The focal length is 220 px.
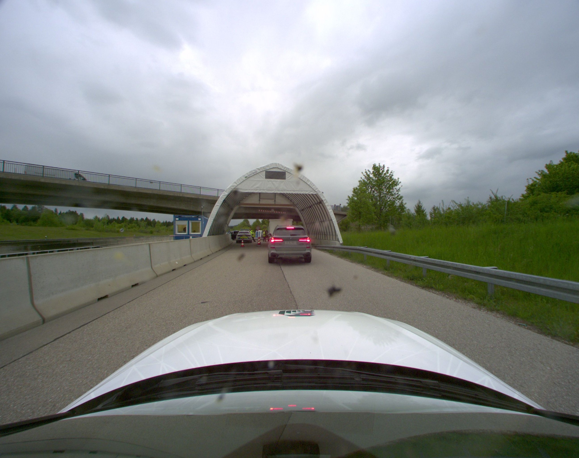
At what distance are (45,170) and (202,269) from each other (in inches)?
1248

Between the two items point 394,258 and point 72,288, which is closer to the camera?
point 72,288

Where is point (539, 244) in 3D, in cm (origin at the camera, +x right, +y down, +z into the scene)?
(712, 47, 627)

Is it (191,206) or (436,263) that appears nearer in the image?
(436,263)

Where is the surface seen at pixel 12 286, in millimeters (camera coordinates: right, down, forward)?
(-4452, 914, 3434)

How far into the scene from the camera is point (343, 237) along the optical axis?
19012 mm

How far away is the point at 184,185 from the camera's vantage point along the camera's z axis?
2966cm

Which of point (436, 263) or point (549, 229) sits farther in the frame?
point (549, 229)

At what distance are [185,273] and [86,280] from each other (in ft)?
10.4

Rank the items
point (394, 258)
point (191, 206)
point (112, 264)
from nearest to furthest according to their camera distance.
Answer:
point (112, 264)
point (394, 258)
point (191, 206)

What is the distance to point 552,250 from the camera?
5839 millimetres

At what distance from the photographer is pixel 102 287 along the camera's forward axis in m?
5.12

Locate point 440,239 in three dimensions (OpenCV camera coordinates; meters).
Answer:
(6.83, 0.53, 10.08)

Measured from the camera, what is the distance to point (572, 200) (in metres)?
10.3

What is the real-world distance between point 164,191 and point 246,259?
25626mm

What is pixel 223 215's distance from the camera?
2150 cm

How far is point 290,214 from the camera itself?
43.2 meters

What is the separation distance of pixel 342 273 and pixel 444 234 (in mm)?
5989

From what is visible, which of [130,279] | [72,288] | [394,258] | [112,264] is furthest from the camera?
[394,258]

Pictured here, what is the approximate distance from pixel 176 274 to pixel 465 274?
8543 millimetres

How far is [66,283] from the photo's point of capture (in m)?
4.28

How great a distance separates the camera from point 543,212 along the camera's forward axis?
10375mm

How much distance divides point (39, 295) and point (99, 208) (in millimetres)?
39509
